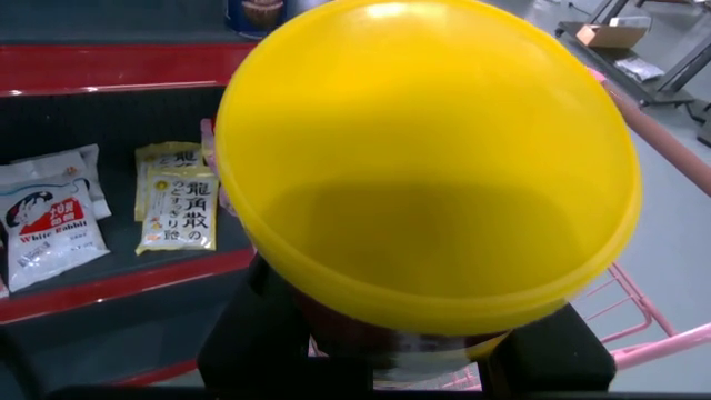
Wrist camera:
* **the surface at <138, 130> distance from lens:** 0.743 metres
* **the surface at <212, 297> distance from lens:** 0.984 metres
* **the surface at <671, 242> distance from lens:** 1.755 metres
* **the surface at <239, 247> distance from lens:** 0.679 metres
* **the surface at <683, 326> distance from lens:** 1.495 metres
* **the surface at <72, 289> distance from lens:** 0.595 metres
